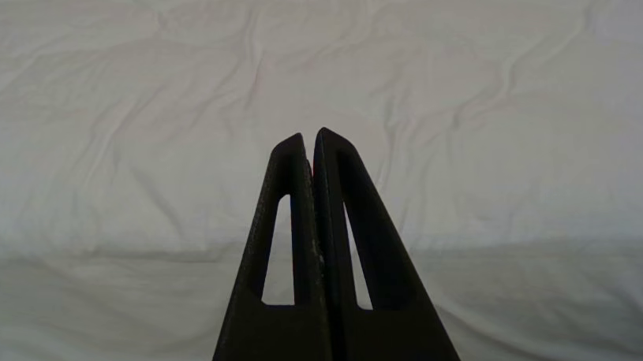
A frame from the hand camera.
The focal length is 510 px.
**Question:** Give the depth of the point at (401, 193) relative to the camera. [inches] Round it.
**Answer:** 19 in

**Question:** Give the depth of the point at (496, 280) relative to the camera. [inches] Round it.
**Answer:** 19 in

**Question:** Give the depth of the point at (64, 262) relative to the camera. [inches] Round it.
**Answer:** 18 in

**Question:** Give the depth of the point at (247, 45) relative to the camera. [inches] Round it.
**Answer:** 26 in

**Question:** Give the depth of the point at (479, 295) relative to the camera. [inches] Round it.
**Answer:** 20 in

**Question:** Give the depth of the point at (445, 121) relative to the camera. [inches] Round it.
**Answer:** 22 in

